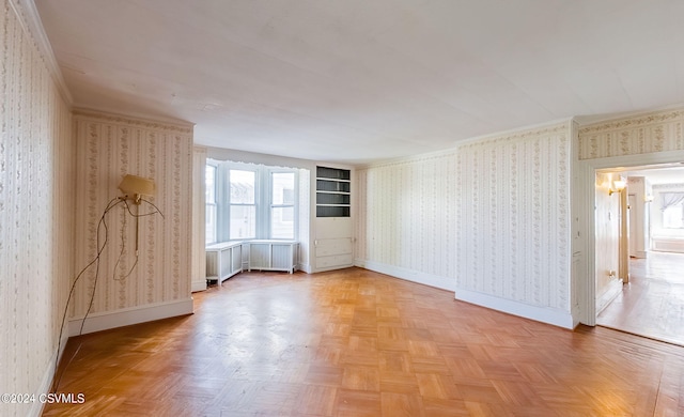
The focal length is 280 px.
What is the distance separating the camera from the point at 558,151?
338 centimetres

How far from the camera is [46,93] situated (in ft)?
6.57

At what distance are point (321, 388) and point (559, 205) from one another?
3330 mm

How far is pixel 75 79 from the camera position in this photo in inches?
93.7

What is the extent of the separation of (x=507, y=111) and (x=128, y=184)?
4.12 m

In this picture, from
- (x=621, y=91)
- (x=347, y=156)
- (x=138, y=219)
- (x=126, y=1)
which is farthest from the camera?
(x=347, y=156)

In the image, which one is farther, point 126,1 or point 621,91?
point 621,91

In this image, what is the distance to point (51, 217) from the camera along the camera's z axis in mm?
2281

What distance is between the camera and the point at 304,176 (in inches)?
246

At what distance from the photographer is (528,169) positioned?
11.9 feet

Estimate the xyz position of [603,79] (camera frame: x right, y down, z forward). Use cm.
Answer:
(210, -103, 226)

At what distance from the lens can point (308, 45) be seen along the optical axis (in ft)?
5.94

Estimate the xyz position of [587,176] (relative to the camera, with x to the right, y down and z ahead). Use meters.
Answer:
(2.90, -0.37, 3.33)

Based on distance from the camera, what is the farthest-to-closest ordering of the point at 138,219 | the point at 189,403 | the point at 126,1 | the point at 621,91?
the point at 138,219, the point at 621,91, the point at 189,403, the point at 126,1

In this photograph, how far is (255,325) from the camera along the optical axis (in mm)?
3314

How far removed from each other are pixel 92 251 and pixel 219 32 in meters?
2.87

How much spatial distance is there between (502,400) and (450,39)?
2.48 metres

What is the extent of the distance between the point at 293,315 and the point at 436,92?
3031 millimetres

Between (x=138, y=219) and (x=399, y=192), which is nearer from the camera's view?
(x=138, y=219)

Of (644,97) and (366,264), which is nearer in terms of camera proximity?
(644,97)

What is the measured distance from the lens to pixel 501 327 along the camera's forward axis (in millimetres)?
3307

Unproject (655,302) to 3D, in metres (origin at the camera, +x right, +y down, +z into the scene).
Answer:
(4.66, 1.39, 4.20)

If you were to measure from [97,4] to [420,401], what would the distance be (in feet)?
10.1
